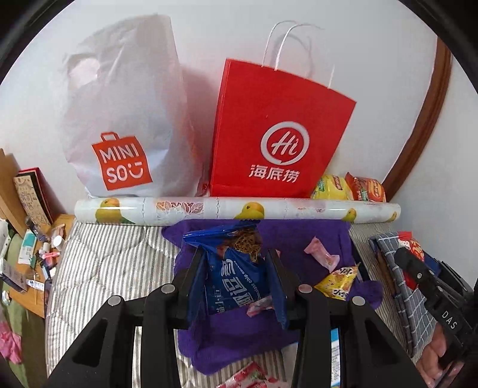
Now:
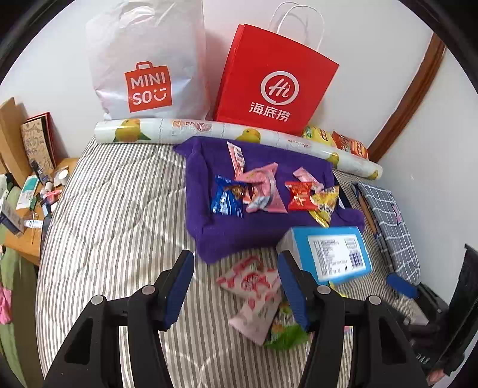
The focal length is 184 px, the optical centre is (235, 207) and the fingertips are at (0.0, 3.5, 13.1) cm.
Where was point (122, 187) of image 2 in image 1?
[111, 285]
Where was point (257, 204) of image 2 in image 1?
[259, 307]
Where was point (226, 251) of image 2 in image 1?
[226, 363]
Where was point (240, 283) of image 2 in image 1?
out of view
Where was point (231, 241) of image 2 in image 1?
[229, 358]
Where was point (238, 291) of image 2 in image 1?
out of view
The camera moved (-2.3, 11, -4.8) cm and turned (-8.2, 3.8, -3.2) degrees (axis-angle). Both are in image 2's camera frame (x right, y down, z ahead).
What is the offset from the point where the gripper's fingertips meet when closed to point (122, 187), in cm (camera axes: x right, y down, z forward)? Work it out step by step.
Same point in image 1: (111, 285)
Lens distortion: too large to triangulate
Estimated depth ≈ 26.4 cm
Right of the camera ≈ -18.8 cm
Down from the camera ≈ -3.3 cm
Offset = (right, down, depth) - fingertips = (-18.8, -3.3, 26.4) - (0.0, 3.5, 13.1) = (-18.8, -6.8, 13.3) cm
Would the fingertips close on that exact spot? no
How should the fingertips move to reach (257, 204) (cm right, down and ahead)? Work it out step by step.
Same point in image 1: (259, 307)
Lens distortion: too large to triangulate
Estimated depth ≈ 27.8 cm
Right of the camera ≈ 3.3 cm
Down from the camera ≈ -0.3 cm
Offset = (right, down, depth) - fingertips = (3.3, -0.3, 27.8) - (0.0, 3.5, 13.1) = (3.3, -3.8, 14.7) cm
Would the fingertips close on that exact spot? no
